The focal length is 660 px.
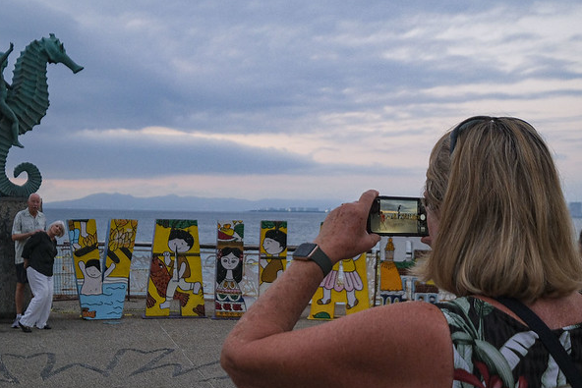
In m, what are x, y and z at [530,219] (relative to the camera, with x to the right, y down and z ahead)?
(0.51, 0.05, 1.42)

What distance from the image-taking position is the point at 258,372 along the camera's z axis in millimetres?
1346

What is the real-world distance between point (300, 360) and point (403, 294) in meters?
11.0

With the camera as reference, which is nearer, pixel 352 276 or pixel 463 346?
pixel 463 346

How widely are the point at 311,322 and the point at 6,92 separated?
20.9ft

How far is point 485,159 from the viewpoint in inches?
58.0

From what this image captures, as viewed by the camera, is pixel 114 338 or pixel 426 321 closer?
pixel 426 321

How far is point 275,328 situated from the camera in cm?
140

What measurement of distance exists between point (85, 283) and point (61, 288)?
2869 millimetres

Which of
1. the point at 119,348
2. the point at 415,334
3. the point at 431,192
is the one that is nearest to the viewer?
the point at 415,334

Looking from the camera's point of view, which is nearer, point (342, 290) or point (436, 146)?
point (436, 146)

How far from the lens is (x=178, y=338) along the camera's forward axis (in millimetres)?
9413

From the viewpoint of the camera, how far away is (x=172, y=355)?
330 inches

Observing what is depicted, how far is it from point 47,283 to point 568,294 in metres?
9.42

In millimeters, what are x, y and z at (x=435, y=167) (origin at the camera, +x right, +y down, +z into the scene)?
(348, -64, 1615)

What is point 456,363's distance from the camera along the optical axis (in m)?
1.28

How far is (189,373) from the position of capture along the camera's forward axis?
7572 millimetres

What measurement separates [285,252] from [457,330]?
34.7 feet

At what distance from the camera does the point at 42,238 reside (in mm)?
9840

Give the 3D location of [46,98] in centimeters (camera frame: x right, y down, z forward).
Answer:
(-427, -167, 1143)

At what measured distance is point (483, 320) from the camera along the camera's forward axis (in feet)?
4.36

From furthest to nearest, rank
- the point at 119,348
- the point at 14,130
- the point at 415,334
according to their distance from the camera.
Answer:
the point at 14,130, the point at 119,348, the point at 415,334

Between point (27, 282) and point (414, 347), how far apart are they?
9.82 metres
